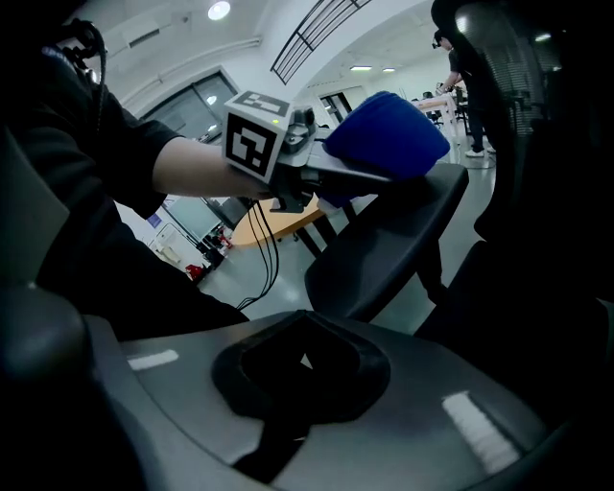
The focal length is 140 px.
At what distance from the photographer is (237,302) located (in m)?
1.695

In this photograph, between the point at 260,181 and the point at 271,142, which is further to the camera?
the point at 260,181

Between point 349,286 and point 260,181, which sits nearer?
point 349,286

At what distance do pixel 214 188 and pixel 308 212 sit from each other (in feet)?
0.901

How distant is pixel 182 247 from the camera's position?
122.27 inches

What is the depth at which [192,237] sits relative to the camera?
3.219m

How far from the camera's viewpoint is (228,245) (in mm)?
3407

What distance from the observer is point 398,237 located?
0.116 m

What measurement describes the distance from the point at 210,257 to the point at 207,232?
0.787 meters

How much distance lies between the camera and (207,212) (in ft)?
10.993

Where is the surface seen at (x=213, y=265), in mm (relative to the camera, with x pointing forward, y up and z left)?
(3088, -647, 2273)

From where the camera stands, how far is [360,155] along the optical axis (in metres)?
0.140

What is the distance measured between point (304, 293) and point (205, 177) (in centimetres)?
122.3

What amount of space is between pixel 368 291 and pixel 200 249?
4.235 m

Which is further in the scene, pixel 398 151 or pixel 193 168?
pixel 193 168

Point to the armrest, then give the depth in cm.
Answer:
(384, 254), 11.3 cm

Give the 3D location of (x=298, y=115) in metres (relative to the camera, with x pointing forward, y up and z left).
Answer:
(0.132, 0.136, 0.010)

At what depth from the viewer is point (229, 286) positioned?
210.4cm
